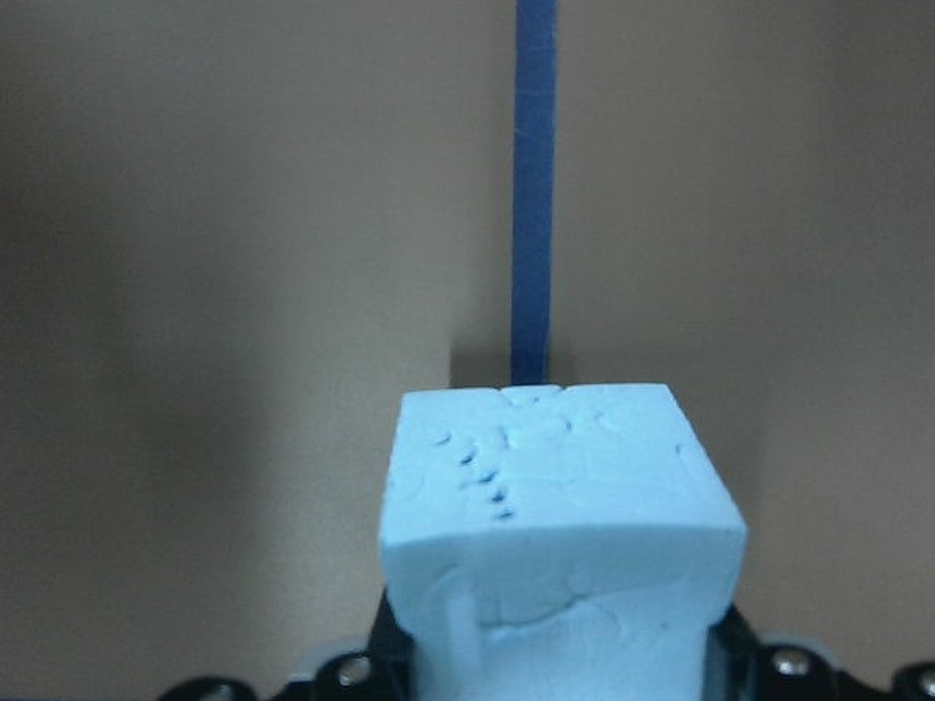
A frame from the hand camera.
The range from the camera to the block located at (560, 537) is 12.1 cm.
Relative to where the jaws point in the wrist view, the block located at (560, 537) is 2.8 cm up.
